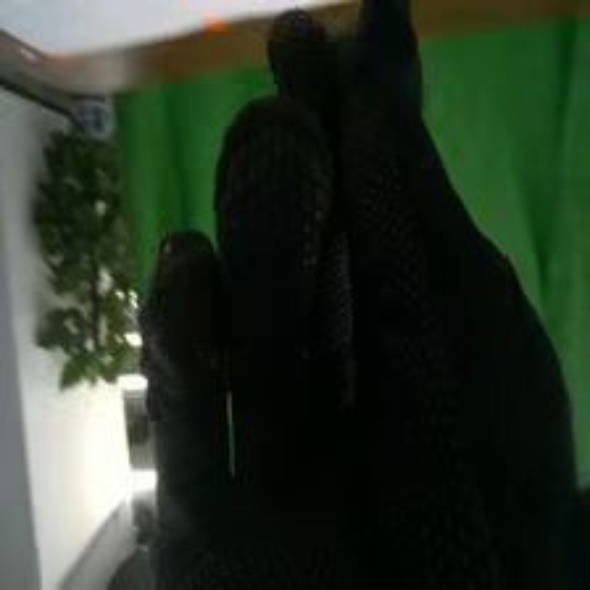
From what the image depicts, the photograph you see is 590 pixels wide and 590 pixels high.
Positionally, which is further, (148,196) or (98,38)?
(148,196)

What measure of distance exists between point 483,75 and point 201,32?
3.640 ft

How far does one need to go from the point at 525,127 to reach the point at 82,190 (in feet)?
9.006

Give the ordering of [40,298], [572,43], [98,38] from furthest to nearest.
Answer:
[40,298] → [572,43] → [98,38]

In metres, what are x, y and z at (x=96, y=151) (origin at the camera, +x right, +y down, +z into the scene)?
(-1.542, -0.609, 2.254)

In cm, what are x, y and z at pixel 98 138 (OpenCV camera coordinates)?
(-151.8, -66.4, 224.9)

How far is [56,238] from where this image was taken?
2269 mm

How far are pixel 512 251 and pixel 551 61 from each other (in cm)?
37.9

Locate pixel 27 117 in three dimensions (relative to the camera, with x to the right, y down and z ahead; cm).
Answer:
(-193.6, -70.9, 211.6)

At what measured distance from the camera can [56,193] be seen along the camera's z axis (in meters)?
2.244

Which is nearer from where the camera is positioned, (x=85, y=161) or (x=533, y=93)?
(x=533, y=93)

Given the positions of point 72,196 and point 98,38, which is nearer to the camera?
point 98,38

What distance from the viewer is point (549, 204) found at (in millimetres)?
1074

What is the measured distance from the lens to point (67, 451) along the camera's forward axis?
2414mm

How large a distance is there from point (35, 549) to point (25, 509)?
0.189 metres

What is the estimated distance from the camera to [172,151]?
1.231 meters

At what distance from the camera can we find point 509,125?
1.063 meters

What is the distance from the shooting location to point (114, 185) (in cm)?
227.9

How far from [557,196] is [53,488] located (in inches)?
128.88

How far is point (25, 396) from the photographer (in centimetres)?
209.8

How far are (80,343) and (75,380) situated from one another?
0.252 metres

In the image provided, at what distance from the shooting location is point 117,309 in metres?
2.668

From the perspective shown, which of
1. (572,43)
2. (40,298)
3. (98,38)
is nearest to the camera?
(98,38)
